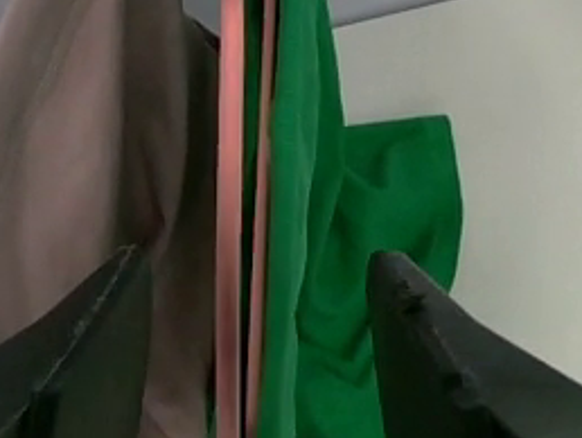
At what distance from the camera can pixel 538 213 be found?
0.567 metres

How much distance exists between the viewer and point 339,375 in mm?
519

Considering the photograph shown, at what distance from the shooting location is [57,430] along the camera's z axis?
3.25 inches

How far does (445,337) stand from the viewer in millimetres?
101

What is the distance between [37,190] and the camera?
237 mm

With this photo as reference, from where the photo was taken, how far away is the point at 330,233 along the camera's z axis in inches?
21.19

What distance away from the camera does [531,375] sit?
0.091m

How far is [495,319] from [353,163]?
130 millimetres

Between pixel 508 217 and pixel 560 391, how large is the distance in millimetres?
493

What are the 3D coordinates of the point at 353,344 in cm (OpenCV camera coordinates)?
(3.6, 7.3, 52.7)

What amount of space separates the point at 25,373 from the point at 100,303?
0.075ft

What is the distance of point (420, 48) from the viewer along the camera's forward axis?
61.0 centimetres

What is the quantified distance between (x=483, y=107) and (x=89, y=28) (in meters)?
0.403

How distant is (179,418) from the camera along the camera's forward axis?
427mm

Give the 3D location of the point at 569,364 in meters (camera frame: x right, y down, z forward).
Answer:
(0.166, 0.086, 0.534)

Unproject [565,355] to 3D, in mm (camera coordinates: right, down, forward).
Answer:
(164, 81, 536)
